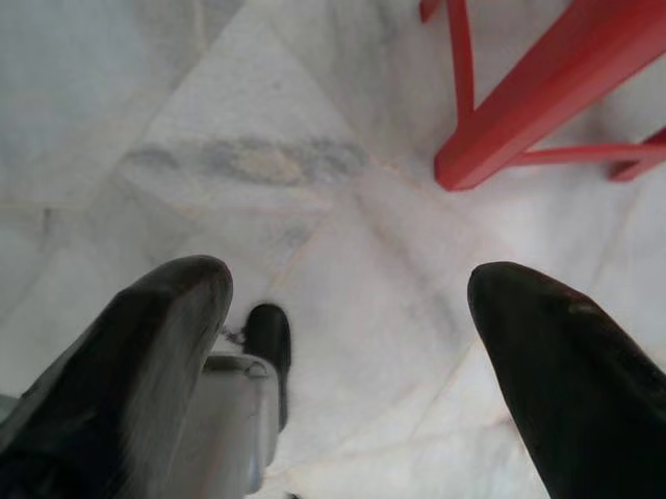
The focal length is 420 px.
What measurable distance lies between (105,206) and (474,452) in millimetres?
697

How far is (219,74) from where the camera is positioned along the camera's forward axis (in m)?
0.677

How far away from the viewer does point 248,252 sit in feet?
2.153

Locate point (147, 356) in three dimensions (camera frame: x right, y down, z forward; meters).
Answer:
(-0.027, 0.017, 0.062)

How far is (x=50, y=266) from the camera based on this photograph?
0.657 m

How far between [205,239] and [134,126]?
21.9cm

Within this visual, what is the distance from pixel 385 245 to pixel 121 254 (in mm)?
417

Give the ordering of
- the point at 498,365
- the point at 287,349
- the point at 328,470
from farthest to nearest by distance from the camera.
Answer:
the point at 328,470
the point at 287,349
the point at 498,365

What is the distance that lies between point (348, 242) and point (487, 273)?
0.559 m

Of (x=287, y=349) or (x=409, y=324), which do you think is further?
(x=409, y=324)

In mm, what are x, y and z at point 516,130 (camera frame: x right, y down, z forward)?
(205, -125, 451)

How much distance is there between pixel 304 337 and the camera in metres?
0.648

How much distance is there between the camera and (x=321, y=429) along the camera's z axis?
0.637 metres

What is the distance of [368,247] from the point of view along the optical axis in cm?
65.7

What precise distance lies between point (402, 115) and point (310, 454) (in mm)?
551

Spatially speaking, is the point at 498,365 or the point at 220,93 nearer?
the point at 498,365

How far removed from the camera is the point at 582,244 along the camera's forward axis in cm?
66.3

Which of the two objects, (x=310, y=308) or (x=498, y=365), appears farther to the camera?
(x=310, y=308)

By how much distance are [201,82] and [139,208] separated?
227 millimetres

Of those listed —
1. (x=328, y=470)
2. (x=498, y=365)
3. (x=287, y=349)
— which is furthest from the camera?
(x=328, y=470)

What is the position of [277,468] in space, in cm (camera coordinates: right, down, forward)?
(-7.8, 34.1, 63.1)

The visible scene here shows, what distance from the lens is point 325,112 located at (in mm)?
672

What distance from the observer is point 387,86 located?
26.60 inches
